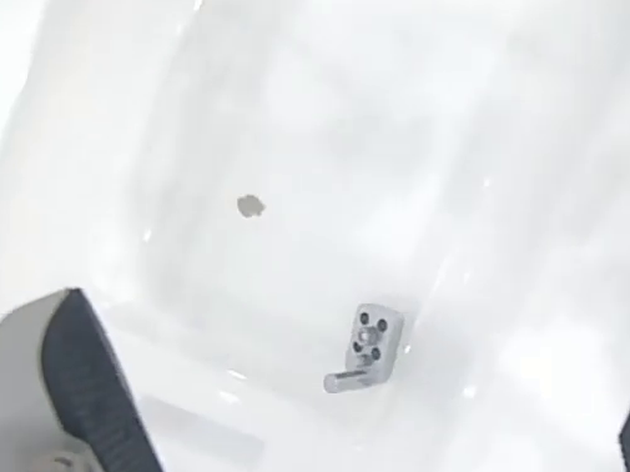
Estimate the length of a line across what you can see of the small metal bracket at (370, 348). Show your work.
Physical size ≈ 4.7 cm
Edges: (351, 389), (390, 308)
Size in pixels = √((390 - 351)² + (389 - 308)²) = 90 px
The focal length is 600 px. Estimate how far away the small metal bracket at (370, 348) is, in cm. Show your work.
Depth = focal length · physical size / size in pixels = 600 · 4.7 / 90 = 31.3 cm
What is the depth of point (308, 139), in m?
0.304
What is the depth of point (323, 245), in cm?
31.4
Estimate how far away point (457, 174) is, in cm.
30.7
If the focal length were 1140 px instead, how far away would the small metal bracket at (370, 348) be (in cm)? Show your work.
Depth = focal length · physical size / size in pixels = 1140 · 4.7 / 90 = 59.5 cm
